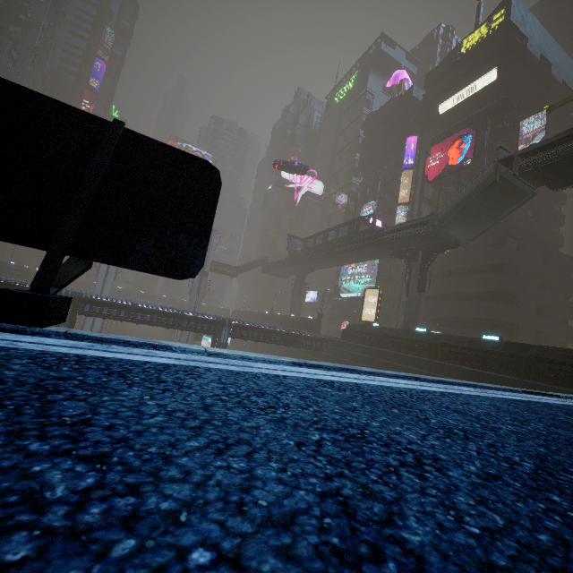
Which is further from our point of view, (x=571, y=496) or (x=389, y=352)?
(x=389, y=352)

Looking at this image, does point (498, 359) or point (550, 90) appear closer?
point (498, 359)

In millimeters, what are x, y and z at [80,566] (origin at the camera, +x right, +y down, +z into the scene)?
(-330, 448, 459)

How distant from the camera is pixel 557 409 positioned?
3713 millimetres

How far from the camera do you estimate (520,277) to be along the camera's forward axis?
31.0 meters

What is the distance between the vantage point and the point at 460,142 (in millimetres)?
34812

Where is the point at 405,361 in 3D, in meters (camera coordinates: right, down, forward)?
(10.01, 6.31, 24.17)

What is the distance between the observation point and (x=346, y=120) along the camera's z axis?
74.9m

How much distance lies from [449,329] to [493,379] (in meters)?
15.6

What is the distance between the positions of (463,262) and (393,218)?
17.9m

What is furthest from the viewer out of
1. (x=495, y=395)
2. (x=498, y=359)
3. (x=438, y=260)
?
(x=438, y=260)

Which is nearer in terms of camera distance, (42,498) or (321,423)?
(42,498)

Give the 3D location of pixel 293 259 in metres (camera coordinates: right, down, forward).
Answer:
(1.17, -4.78, 50.12)

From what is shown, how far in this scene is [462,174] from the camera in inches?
1339

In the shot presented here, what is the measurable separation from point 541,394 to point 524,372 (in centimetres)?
1452

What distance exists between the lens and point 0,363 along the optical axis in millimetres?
1403

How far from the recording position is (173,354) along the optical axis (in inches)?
98.5

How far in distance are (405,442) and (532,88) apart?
2077 inches

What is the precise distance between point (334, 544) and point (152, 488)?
43cm

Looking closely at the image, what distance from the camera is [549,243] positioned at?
3631 cm

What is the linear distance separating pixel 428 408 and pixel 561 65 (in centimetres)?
6154

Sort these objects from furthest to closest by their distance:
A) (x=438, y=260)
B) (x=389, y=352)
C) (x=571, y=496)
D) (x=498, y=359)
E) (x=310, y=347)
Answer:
(x=438, y=260) > (x=310, y=347) > (x=389, y=352) > (x=498, y=359) > (x=571, y=496)

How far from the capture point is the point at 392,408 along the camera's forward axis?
6.55 ft
